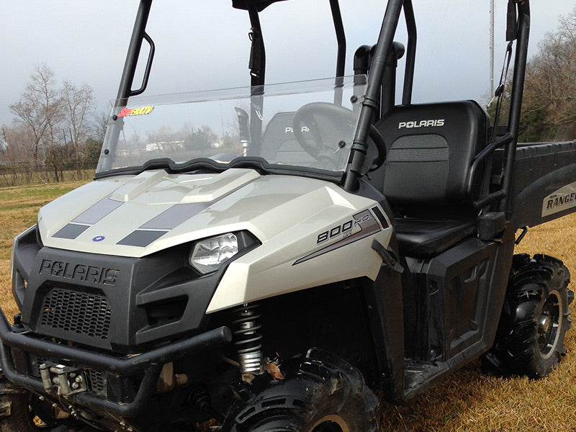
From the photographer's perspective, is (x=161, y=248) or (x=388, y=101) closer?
(x=161, y=248)

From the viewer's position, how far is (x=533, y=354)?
3.38 m

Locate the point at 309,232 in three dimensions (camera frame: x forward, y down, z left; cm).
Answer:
(201, 6, -8)

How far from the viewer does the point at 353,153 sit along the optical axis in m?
2.26

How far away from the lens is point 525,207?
3490 millimetres

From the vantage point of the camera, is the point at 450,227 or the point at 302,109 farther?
the point at 450,227

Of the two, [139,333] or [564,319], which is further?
[564,319]

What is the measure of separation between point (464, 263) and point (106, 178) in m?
1.87

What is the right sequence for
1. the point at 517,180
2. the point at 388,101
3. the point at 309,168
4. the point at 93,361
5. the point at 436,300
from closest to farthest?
1. the point at 93,361
2. the point at 309,168
3. the point at 436,300
4. the point at 517,180
5. the point at 388,101

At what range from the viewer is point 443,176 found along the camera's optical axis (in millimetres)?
3361

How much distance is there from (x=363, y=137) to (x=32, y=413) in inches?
76.9

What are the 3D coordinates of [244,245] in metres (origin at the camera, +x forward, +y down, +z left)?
(1.91, 0.10, 0.15)

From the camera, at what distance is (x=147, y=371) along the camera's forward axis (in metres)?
1.78

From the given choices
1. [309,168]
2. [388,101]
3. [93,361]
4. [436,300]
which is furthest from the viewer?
[388,101]

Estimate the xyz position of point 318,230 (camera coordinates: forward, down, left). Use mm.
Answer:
(2033, 50, -110)

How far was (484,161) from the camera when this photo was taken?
3311mm

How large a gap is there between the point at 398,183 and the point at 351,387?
1.75 m

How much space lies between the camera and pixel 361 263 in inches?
85.4

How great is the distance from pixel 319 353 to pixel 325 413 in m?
0.24

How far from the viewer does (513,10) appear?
3.20m

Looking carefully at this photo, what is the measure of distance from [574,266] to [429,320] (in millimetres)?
3784

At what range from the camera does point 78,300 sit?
195 cm

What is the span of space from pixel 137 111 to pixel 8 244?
855 centimetres
